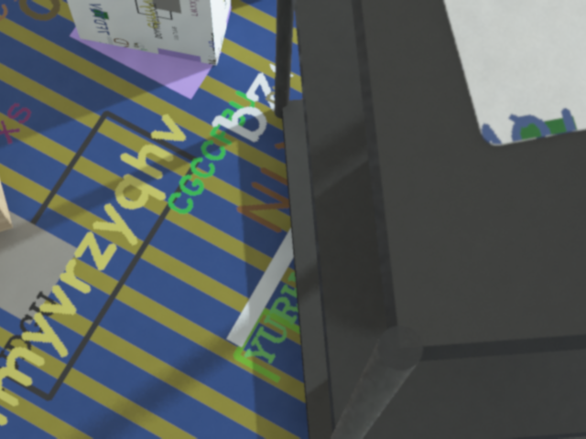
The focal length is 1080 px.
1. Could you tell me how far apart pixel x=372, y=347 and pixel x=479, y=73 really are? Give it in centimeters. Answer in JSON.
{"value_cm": 18.9}
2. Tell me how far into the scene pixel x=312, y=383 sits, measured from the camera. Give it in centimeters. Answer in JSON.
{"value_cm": 58.0}
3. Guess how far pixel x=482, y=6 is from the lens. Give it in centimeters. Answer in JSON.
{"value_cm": 23.2}
